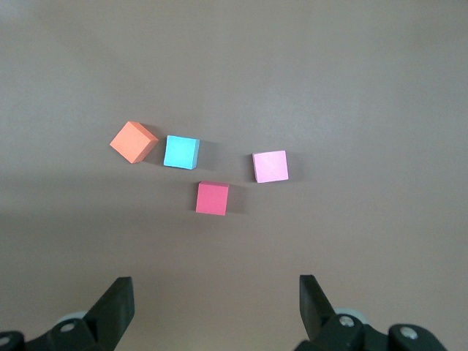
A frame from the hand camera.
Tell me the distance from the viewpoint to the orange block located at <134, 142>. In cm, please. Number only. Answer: 56.4
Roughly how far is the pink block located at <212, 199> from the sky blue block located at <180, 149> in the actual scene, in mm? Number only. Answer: 118
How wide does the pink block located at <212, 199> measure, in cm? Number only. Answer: 6.1
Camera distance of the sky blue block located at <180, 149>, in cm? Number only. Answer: 56.7
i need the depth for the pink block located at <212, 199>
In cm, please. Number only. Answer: 57.5
